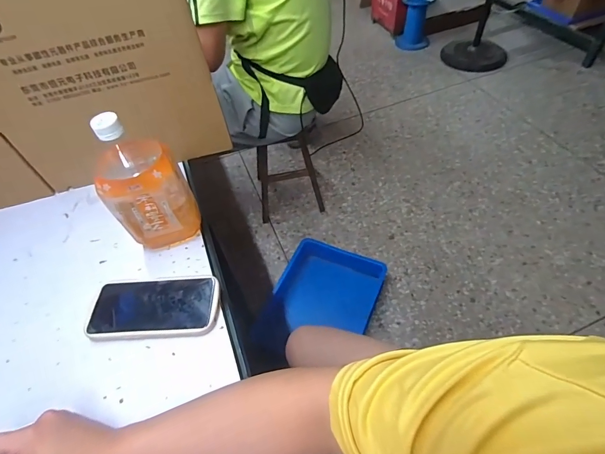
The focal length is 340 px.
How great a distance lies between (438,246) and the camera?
4.202ft

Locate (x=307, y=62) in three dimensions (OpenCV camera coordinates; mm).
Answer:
(14, -447, 932)

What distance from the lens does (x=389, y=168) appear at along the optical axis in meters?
1.563

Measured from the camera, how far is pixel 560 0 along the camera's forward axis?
5.996 ft

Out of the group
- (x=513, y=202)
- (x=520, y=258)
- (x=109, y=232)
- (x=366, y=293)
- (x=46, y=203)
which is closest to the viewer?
(x=109, y=232)

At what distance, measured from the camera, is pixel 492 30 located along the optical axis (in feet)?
7.419

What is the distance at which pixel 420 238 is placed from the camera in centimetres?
132.3

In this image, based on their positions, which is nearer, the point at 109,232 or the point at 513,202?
the point at 109,232

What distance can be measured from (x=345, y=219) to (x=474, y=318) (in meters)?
0.587

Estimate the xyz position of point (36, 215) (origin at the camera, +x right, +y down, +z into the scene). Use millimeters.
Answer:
(-446, -20, 577)

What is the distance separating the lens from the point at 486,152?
62.34 inches

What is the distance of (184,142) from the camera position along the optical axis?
0.624 metres

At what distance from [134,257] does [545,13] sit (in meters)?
2.557

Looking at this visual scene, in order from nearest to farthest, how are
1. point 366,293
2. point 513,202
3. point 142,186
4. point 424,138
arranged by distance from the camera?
point 142,186 < point 366,293 < point 513,202 < point 424,138

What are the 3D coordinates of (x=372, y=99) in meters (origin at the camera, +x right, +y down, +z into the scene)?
(0.392, -0.709, 1.911)

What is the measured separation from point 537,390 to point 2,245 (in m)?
0.693

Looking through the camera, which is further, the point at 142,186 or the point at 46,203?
the point at 46,203

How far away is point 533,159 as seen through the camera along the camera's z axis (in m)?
1.518

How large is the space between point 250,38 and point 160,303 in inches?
28.24

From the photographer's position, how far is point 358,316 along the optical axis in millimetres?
1083

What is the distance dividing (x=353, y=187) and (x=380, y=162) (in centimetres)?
19.2

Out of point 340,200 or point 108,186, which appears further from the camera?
point 340,200

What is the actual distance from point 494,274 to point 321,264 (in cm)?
61.3
